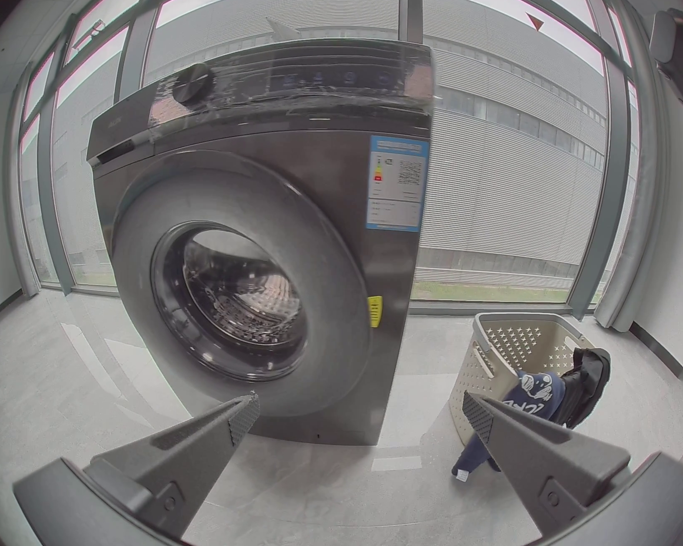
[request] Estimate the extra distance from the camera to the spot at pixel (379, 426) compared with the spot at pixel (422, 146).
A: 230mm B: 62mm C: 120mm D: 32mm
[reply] A
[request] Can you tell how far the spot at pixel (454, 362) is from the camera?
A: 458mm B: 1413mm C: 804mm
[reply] C
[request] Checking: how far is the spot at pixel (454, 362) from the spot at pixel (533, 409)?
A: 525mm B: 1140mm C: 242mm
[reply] A
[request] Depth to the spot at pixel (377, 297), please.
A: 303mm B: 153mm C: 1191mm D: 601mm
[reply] A
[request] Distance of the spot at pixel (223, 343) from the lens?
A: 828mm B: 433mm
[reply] B
